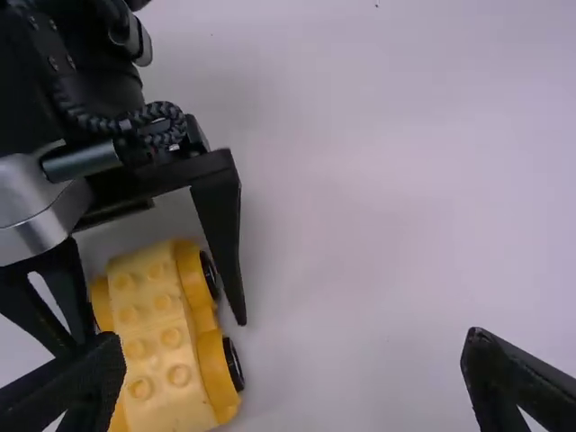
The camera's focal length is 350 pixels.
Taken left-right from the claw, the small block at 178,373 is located 5cm to the left.
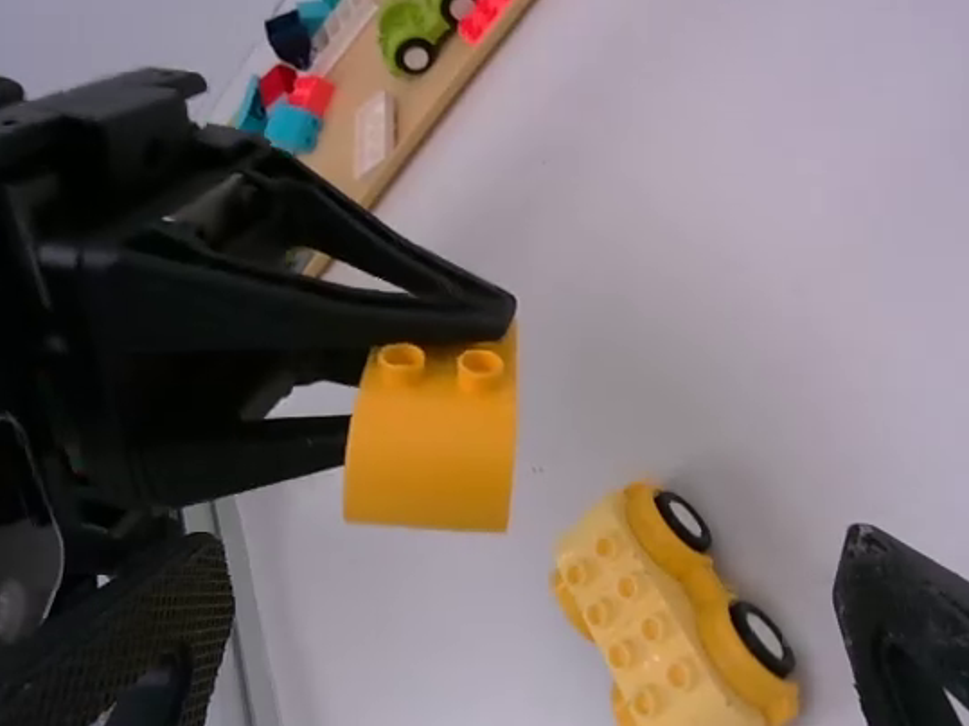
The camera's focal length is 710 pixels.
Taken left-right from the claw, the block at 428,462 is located 2cm to the left.
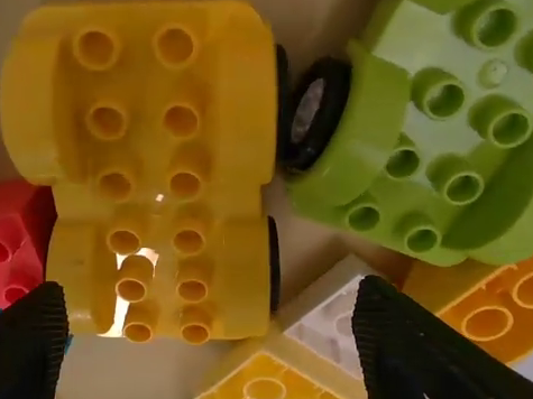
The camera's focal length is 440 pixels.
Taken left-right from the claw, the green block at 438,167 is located 5cm to the right.
